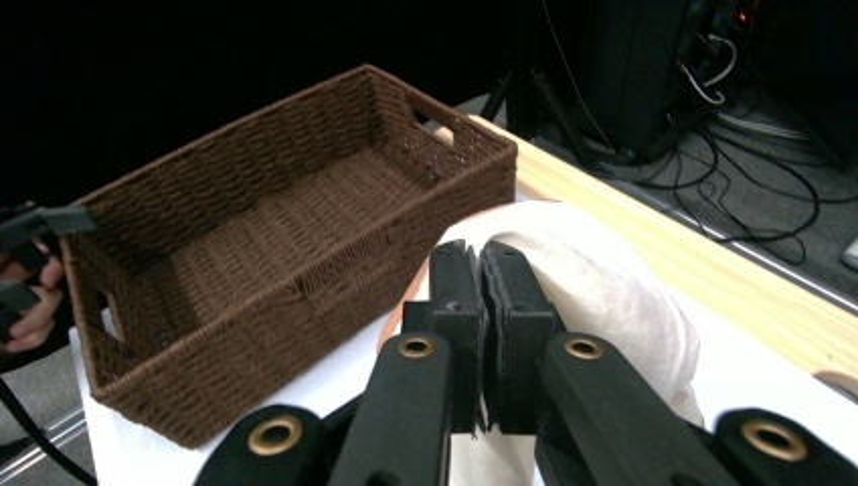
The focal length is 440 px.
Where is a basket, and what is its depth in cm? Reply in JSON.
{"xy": [260, 244], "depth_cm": 53.5}
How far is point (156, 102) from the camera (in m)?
0.978
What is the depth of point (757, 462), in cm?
5.0
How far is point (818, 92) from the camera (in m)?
1.349
